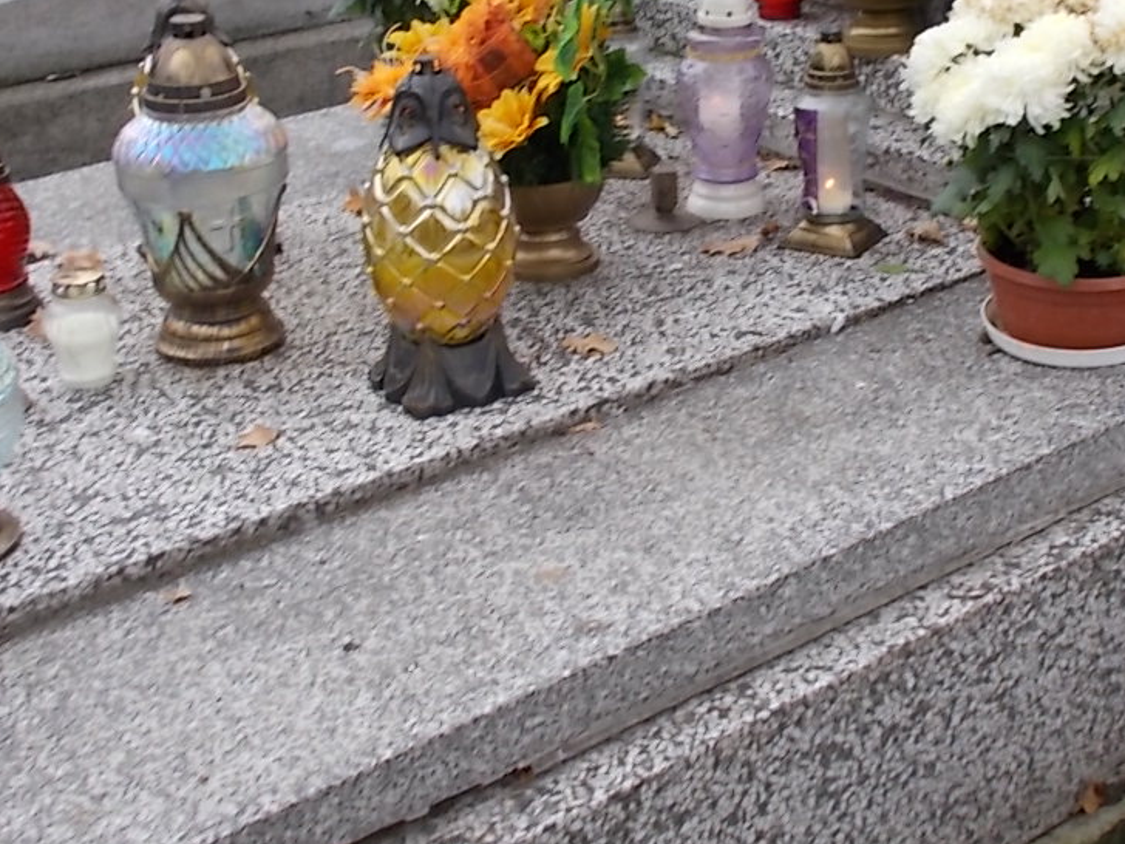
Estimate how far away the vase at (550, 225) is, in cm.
230.8
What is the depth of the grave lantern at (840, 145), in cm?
242.4
